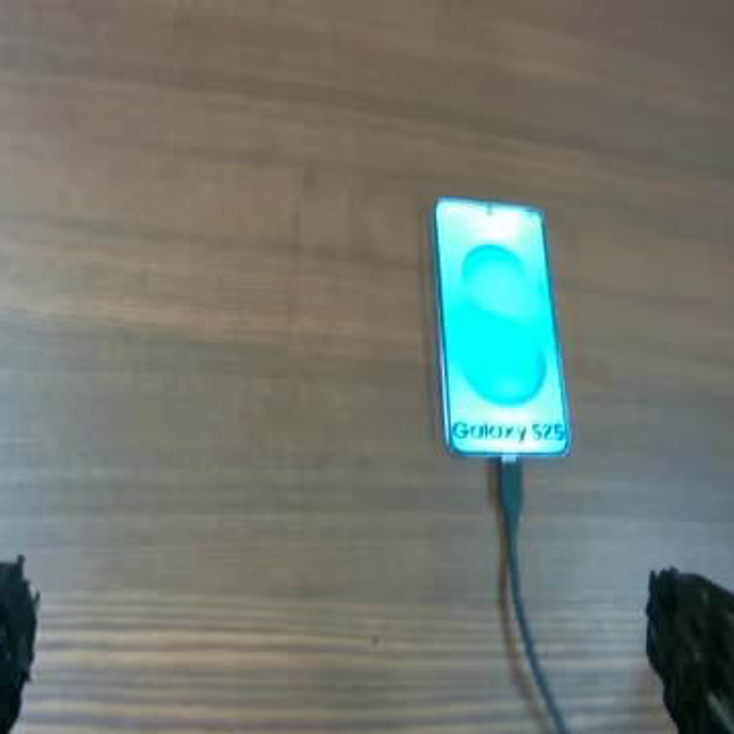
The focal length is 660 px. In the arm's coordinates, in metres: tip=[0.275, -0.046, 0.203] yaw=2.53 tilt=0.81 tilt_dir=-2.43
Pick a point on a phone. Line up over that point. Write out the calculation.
Phone: at (500, 345)
Going straight down, the gripper lands at: (227, 590)
Error right in the picture ≈ 0.137 m
Error up in the picture ≈ 0.129 m
Picture right, in the arm's axes = (cos(yaw), sin(yaw)) = (cos(2.53), sin(2.53)) = (-0.819, 0.574)
Picture up, in the arm's axes = (-sin(yaw), cos(yaw)) = (-0.574, -0.819)
Move = error right × picture right + error up × picture up = 0.137 × (-0.819, 0.574) + 0.129 × (-0.574, -0.819) = (-0.186, -0.027) m
Target = tip + move = (0.275, -0.046) + (-0.186, -0.027) = (0.089, -0.073) m
Length of the move = √((-0.186)² + (-0.027)²) = 0.188 m
Lined up before the move (within 0.02 m)? 0.188 ≥ 0.02, so no
